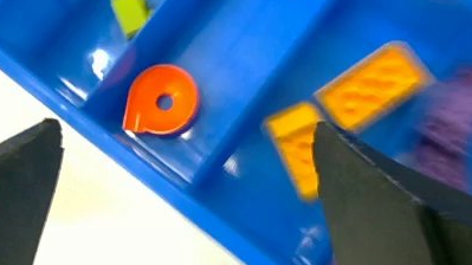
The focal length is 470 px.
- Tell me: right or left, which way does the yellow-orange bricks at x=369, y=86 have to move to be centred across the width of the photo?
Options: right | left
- left
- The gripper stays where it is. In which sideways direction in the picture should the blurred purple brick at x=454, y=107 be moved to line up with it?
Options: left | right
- left
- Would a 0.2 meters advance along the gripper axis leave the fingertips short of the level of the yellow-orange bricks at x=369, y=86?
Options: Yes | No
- No
